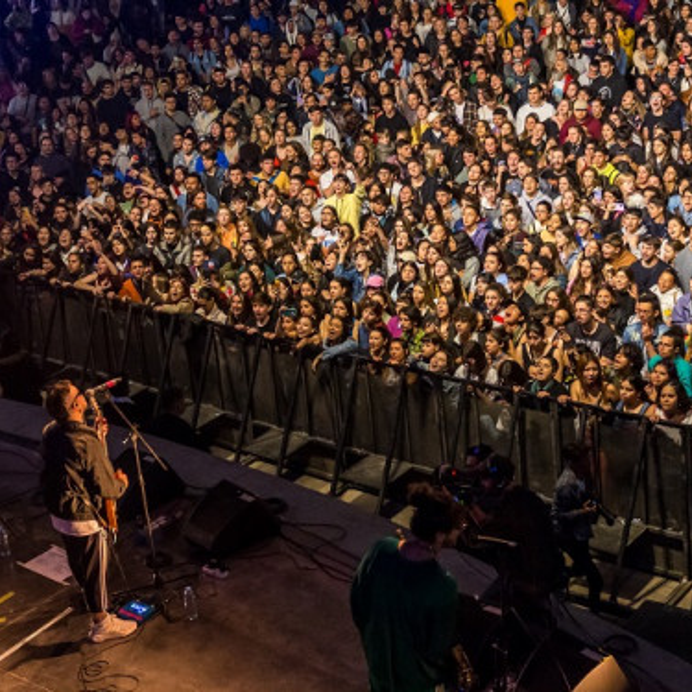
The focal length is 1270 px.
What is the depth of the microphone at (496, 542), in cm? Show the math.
Edges: (474, 539), (517, 544)
Real size parallel to the image plane ≈ 25.7 cm
Size in pixels = √((517 − 474)² + (544 − 539)²) = 43 px
Distance from the camera = focal length × real size / size in pixels = 1270 × 25.7 / 43 = 759.0 cm
